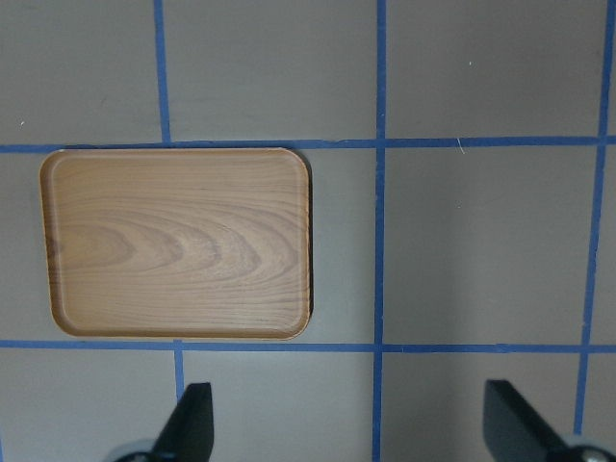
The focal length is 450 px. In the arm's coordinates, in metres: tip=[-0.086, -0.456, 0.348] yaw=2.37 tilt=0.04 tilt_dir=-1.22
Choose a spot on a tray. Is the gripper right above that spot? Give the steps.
Tray: at (174, 243)
Spot straight below the gripper: (334, 251)
Error right in the picture: about -0.187 m
Error up in the picture: about 0.013 m
Picture right, in the arm's axes = (cos(yaw), sin(yaw)) = (cos(2.37), sin(2.37)) = (-0.717, 0.697)
Picture up, in the arm's axes = (-sin(yaw), cos(yaw)) = (-0.697, -0.717)
Move = error right * picture right + error up * picture up = -0.187 * (-0.717, 0.697) + 0.013 * (-0.697, -0.717) = (0.125, -0.140) m
New position = tip + move = (-0.086, -0.456) + (0.125, -0.140) = (0.039, -0.596) m
Distance to move = sqrt(0.125^2 + (-0.140)^2) = 0.188 m
Lined up (within 0.02 m)? 0.188 >= 0.02, so no
